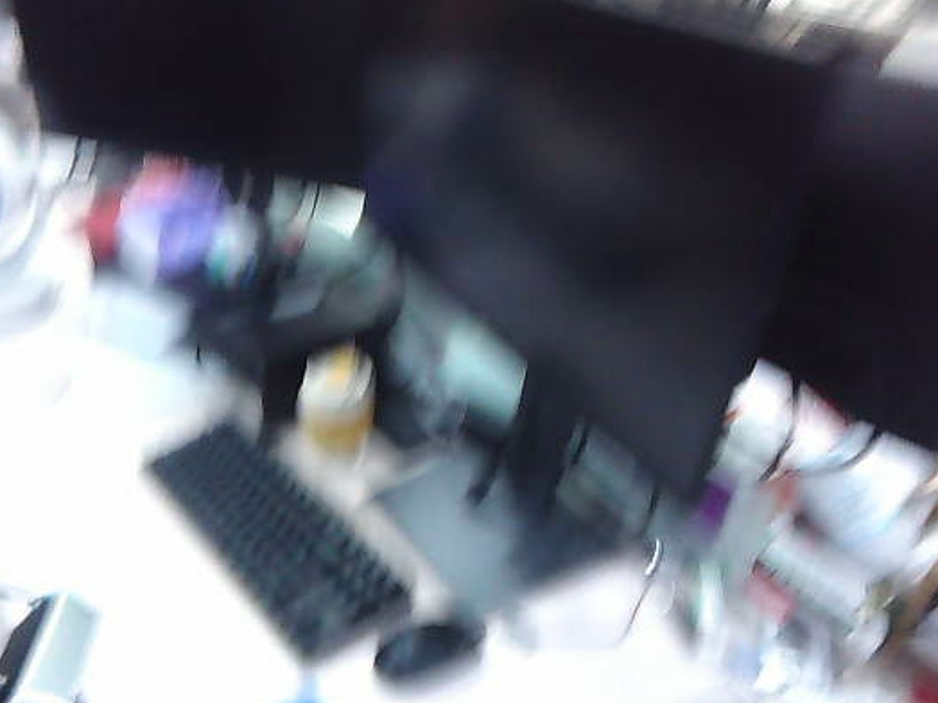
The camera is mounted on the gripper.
Q: I'm trying to figure out which is smaller in real life, the black mouse or the black keyboard at (321, 587). Which is it?
A. the black mouse
B. the black keyboard
A: A. the black mouse
Q: Does the black keyboard at (321, 587) have to shift right or left so it's in the horizontal middle of the photo?
A. right
B. left
A: A. right
